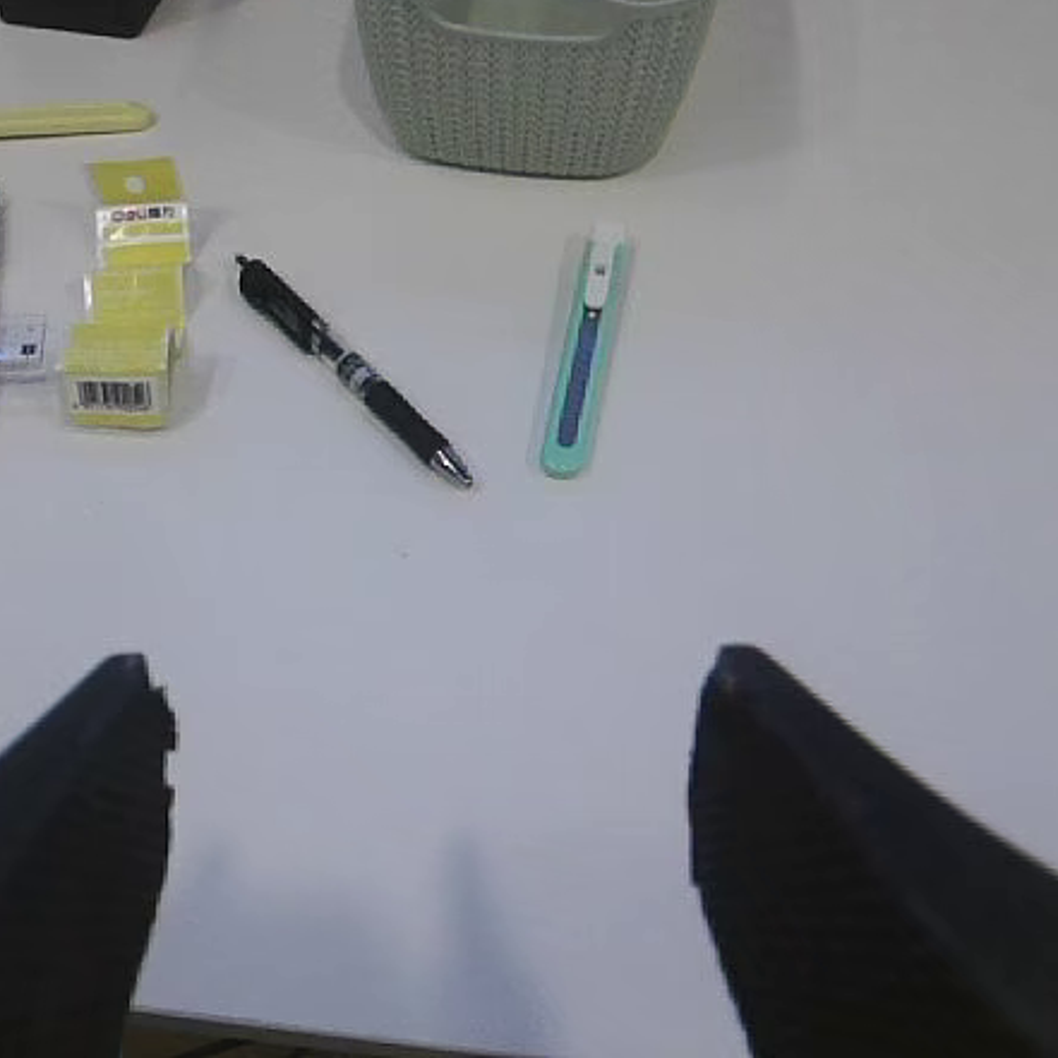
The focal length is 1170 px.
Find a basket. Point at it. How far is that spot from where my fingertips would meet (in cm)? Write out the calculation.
Where the fingertips would meet: pixel (422, 684), depth ≈ 12.1 cm
Basket: pixel (533, 37), depth ≈ 44.9 cm
Forward = object depth - fingertip depth = 44.9 - 12.1 = 32.8 cm
Right of the fingertips ≈ 3.9 cm
Down from the fingertips ≈ -17.7 cm
Straight-line distance = √(forward² + right² + down²) = √(32.8² + 3.9² + (-17.7)²) = 37.5 cm
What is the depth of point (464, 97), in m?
0.482
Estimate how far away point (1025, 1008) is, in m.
0.063
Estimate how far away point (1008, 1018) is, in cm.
6.2
